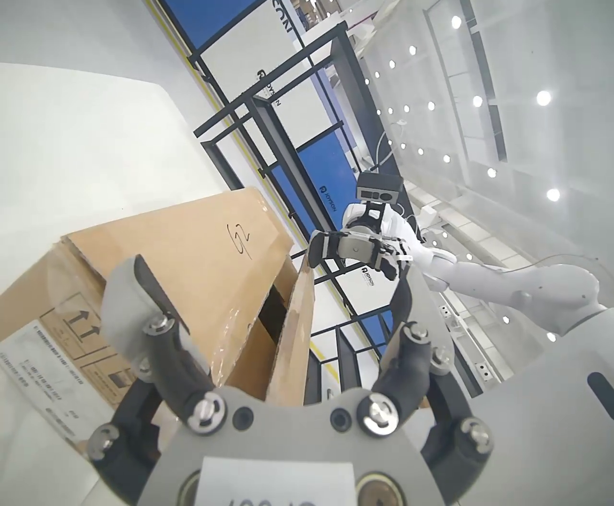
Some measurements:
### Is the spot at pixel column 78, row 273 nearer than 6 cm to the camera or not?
No.

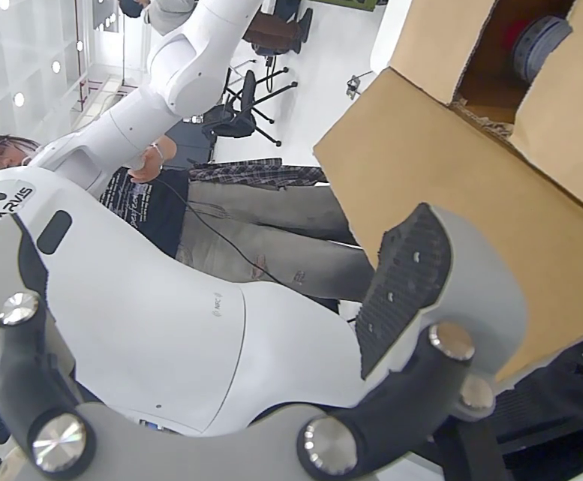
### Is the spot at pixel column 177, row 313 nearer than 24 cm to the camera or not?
No.

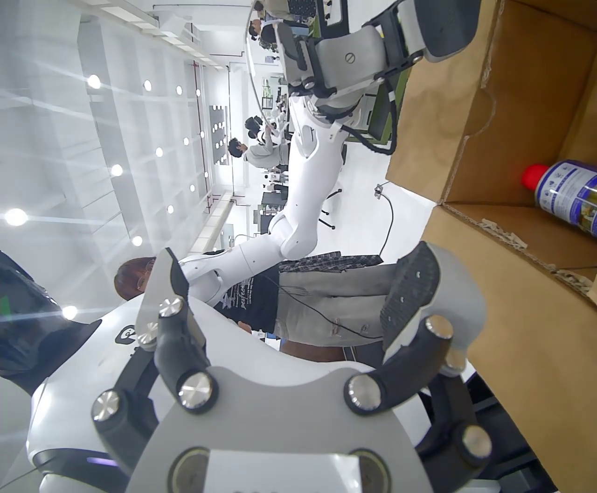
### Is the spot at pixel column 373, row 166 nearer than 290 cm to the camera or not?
Yes.

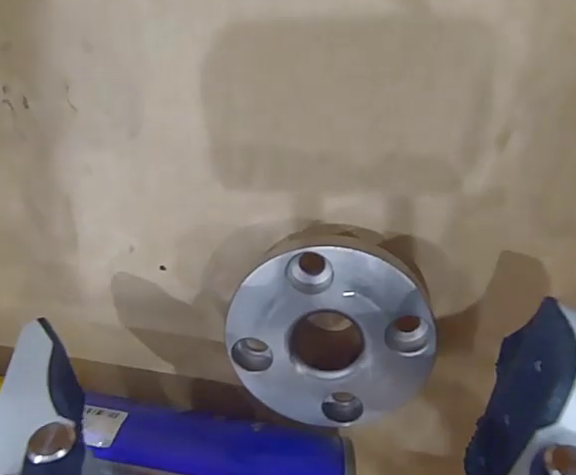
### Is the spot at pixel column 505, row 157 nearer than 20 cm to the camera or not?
Yes.

